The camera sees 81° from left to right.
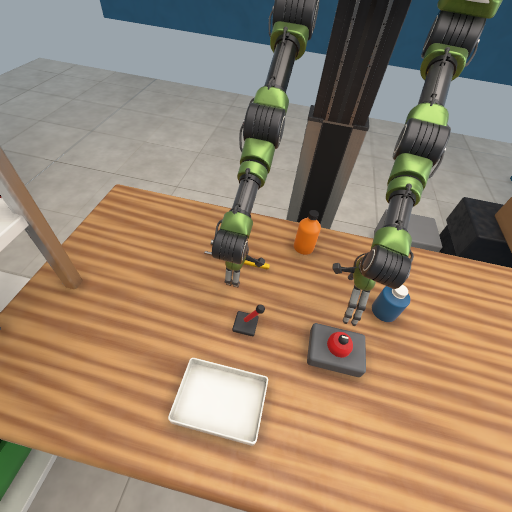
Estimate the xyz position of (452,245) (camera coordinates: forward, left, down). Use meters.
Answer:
(2.076, -1.368, -0.073)

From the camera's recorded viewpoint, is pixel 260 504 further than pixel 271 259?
No

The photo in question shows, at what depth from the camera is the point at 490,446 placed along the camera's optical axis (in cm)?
76.9

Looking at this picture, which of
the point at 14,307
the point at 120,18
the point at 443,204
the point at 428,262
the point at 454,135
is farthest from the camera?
the point at 120,18

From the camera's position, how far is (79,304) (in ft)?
3.050

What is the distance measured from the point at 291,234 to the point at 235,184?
5.613 ft

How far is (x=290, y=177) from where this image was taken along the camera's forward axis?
2929mm

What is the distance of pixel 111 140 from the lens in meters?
3.088

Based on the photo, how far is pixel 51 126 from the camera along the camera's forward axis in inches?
124.61

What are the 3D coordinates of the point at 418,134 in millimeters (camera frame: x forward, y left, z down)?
(688, -375, -280)

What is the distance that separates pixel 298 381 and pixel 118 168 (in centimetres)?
267.8

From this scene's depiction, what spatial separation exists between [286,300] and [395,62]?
6.249 metres

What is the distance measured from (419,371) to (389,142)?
3364 millimetres

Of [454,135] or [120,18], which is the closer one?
[454,135]

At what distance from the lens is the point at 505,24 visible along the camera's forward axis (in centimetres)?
475.7

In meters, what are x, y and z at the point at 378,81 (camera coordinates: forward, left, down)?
(1.074, -0.441, -0.628)

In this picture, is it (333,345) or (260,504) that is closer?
(260,504)

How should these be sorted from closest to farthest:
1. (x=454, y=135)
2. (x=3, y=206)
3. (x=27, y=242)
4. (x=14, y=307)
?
(x=3, y=206) → (x=14, y=307) → (x=27, y=242) → (x=454, y=135)

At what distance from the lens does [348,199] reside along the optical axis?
277.9cm

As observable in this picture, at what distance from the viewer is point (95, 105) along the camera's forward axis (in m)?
3.546

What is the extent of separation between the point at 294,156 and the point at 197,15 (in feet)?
14.527

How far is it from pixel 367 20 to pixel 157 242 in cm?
102.5

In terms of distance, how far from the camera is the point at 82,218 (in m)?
2.337
